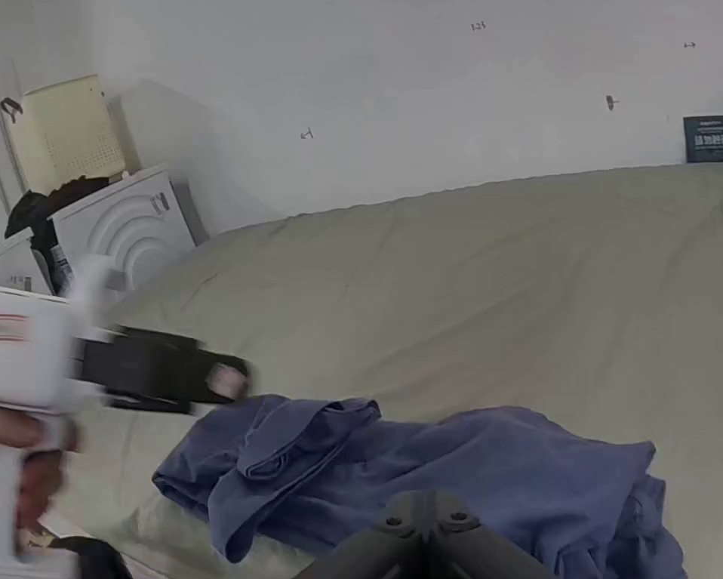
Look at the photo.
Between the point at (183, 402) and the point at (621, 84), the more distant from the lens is the point at (621, 84).
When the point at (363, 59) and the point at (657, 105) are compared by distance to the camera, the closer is the point at (657, 105).
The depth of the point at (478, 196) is 105 cm.
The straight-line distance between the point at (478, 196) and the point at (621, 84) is 56 cm.
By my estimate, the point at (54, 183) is 137 cm from the camera.
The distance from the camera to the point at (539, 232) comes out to 71 cm.
